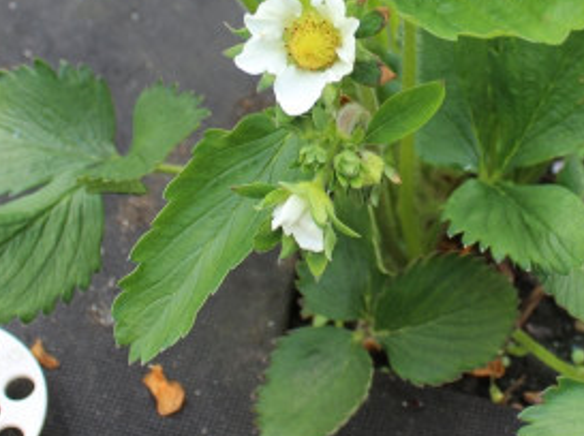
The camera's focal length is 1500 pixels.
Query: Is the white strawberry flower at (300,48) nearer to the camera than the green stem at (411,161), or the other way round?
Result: the white strawberry flower
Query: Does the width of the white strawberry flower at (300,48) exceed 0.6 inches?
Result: yes
